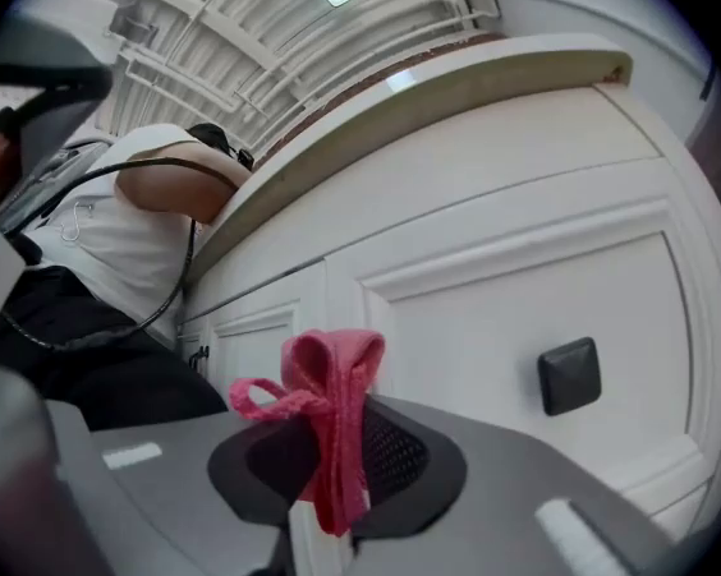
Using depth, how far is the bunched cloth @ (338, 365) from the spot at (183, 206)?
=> about 319 mm
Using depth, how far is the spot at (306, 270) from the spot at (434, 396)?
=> about 139 mm
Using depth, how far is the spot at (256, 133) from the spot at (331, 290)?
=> about 2550 mm
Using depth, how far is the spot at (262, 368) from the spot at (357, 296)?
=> about 136 mm
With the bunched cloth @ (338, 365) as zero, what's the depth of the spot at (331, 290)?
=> about 50 mm
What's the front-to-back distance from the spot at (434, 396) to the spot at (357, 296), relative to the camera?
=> about 36 mm
